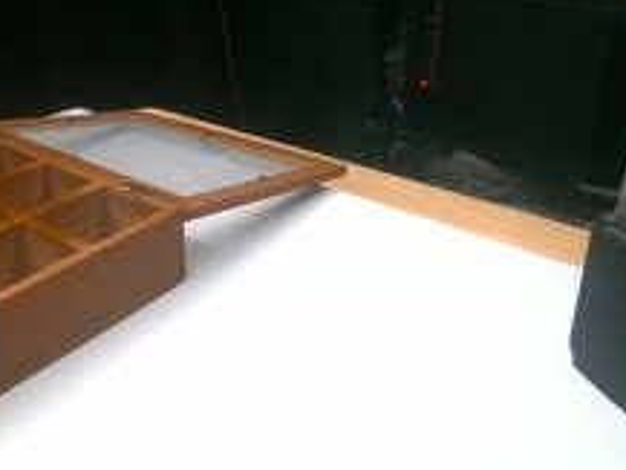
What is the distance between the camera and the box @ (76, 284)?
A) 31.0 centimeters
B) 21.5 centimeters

A

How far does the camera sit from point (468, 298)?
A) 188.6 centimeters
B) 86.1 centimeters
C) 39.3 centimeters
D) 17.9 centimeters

C

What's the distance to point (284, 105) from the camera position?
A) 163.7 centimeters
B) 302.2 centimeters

A

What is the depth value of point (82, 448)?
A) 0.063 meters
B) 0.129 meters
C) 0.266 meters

C

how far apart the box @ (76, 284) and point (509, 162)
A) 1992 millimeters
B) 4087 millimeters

A

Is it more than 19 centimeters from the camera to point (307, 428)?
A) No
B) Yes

B

